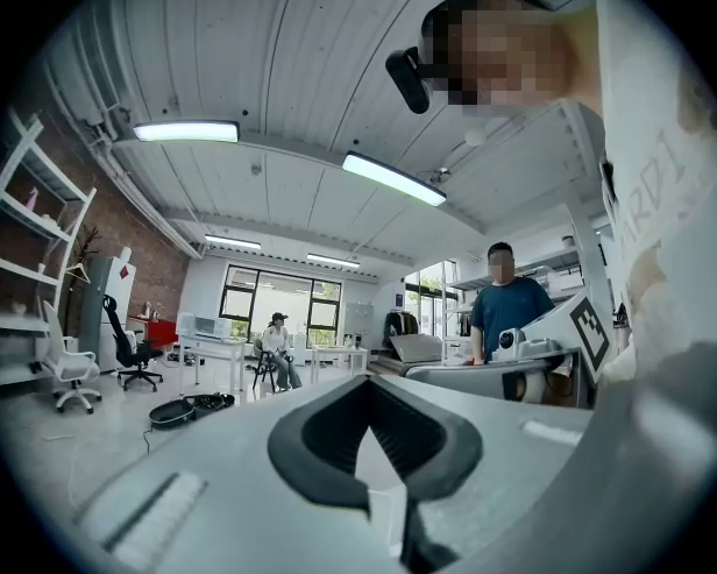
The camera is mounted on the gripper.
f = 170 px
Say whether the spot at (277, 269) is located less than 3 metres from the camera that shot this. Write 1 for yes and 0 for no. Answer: 0
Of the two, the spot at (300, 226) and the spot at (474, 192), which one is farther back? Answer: spot at (300, 226)
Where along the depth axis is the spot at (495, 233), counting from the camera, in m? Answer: 2.35
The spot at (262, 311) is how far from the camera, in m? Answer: 4.70
